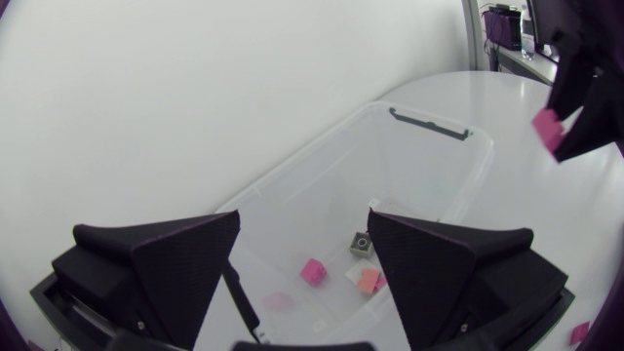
The camera sees pixel (x=195, y=46) at a depth of 372 mm.
In this image, the depth of pixel (x=352, y=213) is roughly 351 mm.
Checking pixel (x=140, y=156) against pixel (x=286, y=307), the farther from the camera turns out to be pixel (x=140, y=156).
